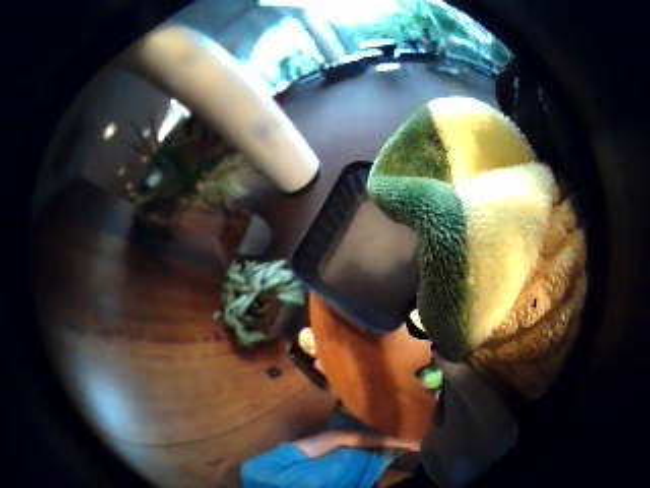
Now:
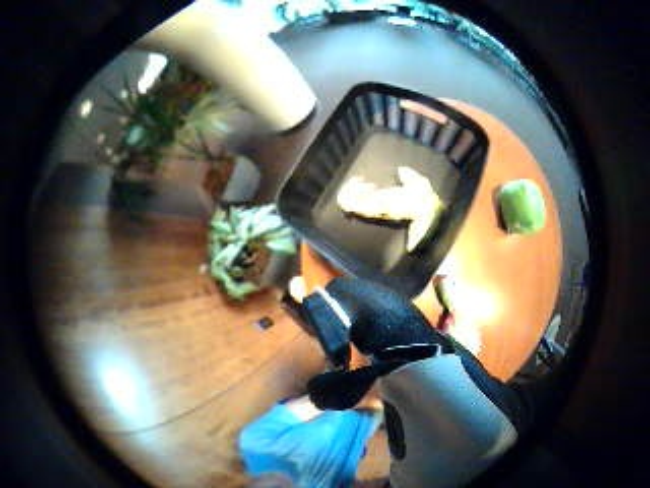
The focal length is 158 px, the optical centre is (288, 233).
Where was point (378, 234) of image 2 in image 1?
[377, 287]
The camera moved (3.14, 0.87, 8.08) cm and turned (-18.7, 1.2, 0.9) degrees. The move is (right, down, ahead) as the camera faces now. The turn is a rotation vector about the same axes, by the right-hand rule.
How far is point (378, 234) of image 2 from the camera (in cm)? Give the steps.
Match in image 1: (377, 287)
Lens distortion: too large to triangulate
Depth by eye ≈ 29.4 cm
